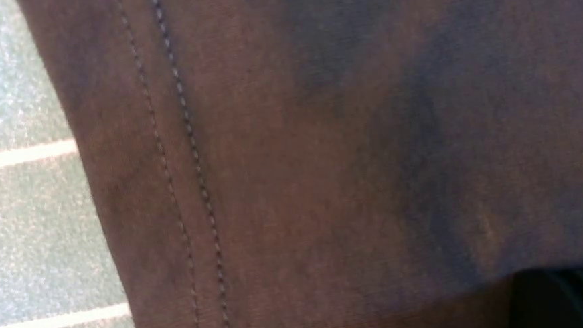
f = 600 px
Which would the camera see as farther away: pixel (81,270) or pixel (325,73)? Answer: pixel (81,270)
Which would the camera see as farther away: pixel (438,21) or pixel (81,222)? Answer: pixel (81,222)
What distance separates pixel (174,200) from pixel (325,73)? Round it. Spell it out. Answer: four centimetres
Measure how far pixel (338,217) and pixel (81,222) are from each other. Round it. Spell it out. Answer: six centimetres
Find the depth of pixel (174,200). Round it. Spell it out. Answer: twelve centimetres
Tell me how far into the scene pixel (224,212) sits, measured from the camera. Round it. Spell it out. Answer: twelve centimetres
